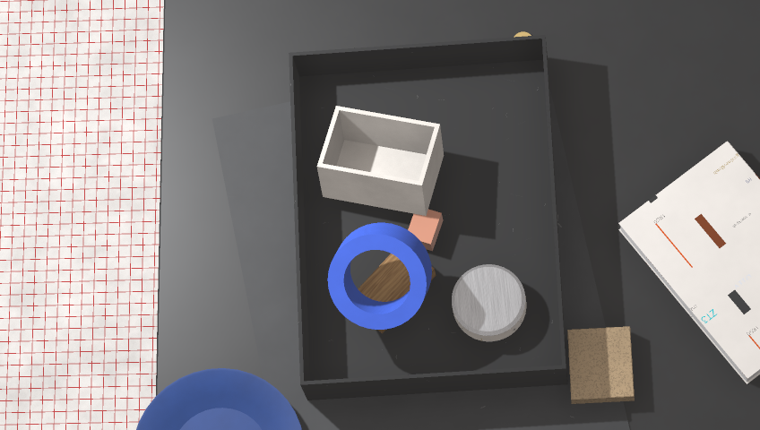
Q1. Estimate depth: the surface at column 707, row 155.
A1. 3.49 meters

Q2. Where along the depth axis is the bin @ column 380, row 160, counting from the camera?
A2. 3.50 meters

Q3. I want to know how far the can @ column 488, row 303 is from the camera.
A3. 3.42 meters

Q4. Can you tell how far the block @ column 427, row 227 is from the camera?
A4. 3.46 meters

